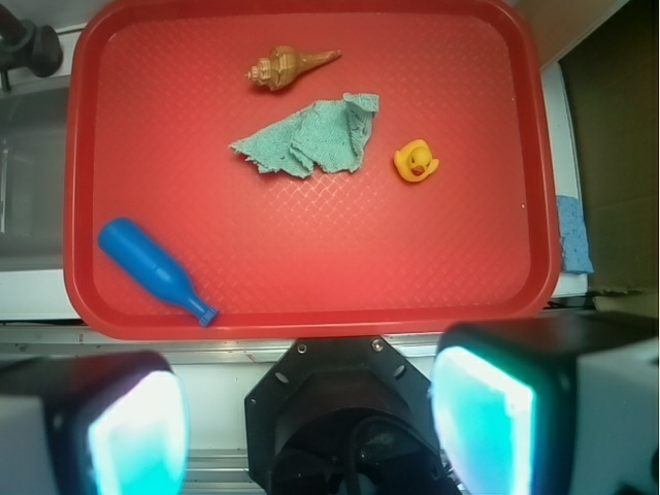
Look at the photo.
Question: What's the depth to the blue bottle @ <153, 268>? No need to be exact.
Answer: 26 cm.

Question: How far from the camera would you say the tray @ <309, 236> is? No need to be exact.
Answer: 28 cm.

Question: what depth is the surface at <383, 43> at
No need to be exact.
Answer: 29 cm.

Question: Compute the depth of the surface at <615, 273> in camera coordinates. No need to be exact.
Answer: 27 cm.

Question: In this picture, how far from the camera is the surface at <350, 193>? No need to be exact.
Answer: 29 cm.

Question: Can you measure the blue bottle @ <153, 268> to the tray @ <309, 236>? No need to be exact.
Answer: 12 cm.

